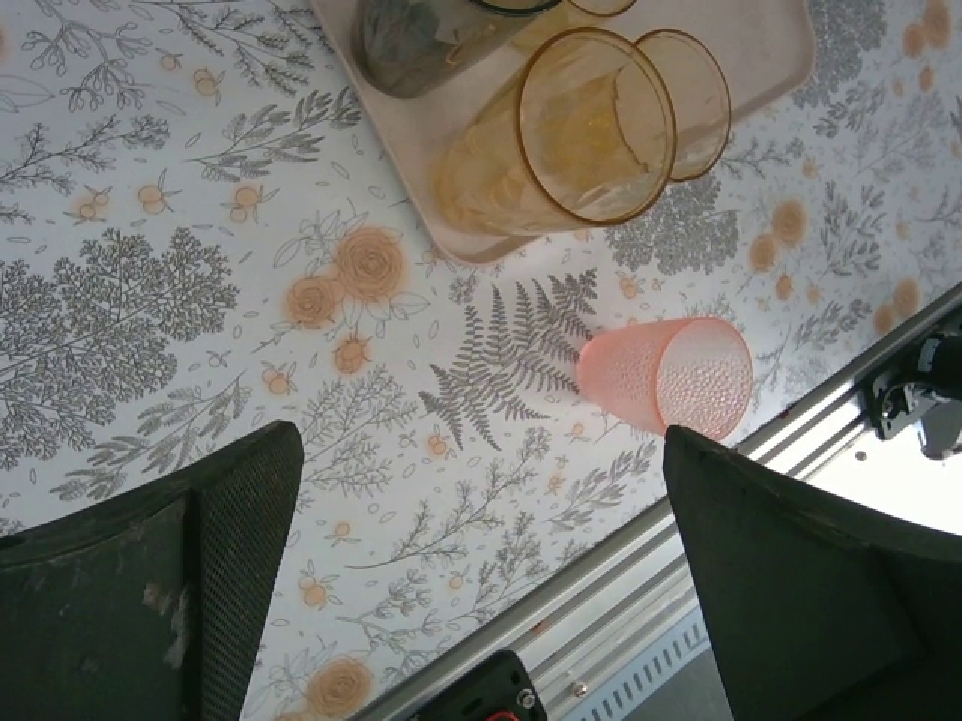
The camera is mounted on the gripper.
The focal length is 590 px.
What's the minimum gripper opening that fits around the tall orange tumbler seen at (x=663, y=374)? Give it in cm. It's about 7cm across.
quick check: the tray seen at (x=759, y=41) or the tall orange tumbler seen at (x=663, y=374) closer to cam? It looks like the tall orange tumbler is nearer.
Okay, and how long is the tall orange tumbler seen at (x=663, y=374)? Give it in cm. It measures roughly 11cm.
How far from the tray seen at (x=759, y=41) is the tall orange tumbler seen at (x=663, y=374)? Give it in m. Around 0.32m.
